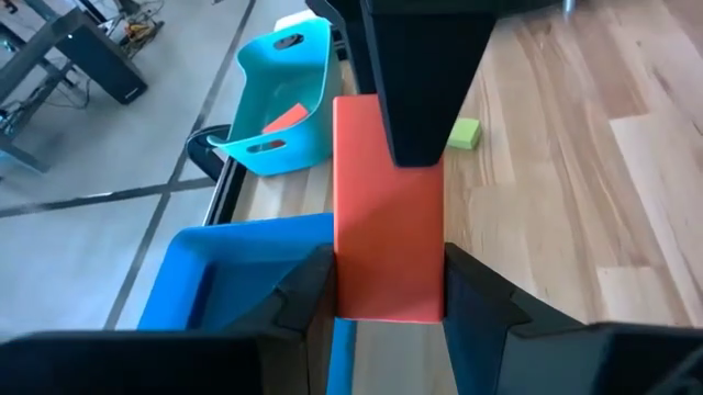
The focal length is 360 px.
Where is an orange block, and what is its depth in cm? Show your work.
Location: (389, 210)
Edges: (334, 208), (442, 208)
Size in the image = 442 − 334 = 108 px
Actual size ≈ 2.9 cm
Distance = focal length × actual size ÷ size in the image = 360 × 2.9 ÷ 108 = 9.7 cm
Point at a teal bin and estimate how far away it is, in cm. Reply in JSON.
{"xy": [289, 61], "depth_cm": 52.2}
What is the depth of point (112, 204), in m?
2.146
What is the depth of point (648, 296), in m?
0.245
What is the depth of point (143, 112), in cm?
266.7
